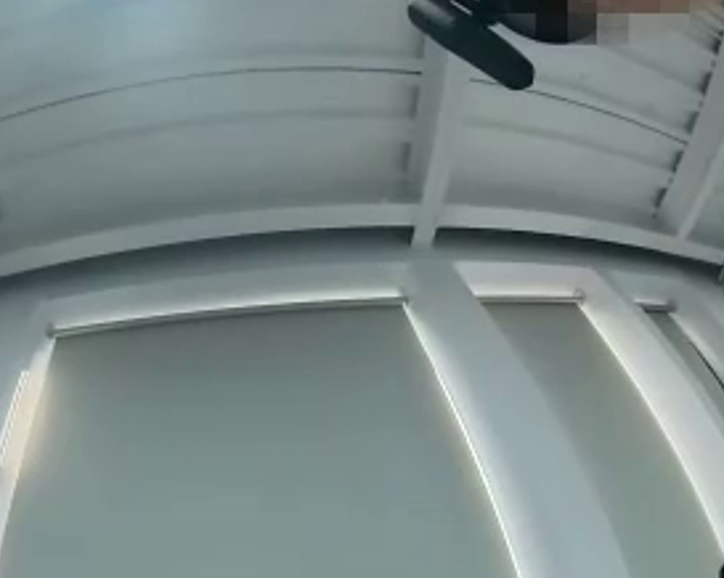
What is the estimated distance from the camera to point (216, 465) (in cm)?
105.4

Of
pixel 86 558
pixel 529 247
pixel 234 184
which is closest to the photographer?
pixel 86 558

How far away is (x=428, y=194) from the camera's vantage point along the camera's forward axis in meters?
1.835

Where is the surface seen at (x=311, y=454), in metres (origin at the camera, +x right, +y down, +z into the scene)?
(-0.135, 0.499, 1.161)

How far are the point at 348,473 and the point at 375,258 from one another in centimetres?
95.7

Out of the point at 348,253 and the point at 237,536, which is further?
the point at 348,253

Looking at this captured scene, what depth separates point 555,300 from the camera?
2.191 meters

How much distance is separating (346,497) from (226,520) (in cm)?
35.9

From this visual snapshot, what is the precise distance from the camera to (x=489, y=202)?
6.638 ft

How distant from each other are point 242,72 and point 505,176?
1267mm

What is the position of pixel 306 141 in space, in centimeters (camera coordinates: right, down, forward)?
(-20.2, -61.1, 173.3)

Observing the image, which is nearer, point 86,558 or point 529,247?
point 86,558

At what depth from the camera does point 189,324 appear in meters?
1.566

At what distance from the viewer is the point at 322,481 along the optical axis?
1091mm

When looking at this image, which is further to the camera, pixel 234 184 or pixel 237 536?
pixel 234 184

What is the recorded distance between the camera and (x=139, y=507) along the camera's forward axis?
876mm

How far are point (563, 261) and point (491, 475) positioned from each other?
1.306 metres

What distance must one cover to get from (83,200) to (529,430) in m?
1.899

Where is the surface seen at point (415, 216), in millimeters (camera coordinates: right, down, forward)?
(227, -311, 1864)

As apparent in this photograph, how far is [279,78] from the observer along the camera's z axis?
156.1 centimetres

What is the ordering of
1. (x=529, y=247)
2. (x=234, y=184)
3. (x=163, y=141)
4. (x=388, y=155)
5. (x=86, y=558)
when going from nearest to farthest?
(x=86, y=558) < (x=163, y=141) < (x=234, y=184) < (x=388, y=155) < (x=529, y=247)

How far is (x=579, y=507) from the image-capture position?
3.659 feet

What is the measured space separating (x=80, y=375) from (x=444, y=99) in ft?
5.719
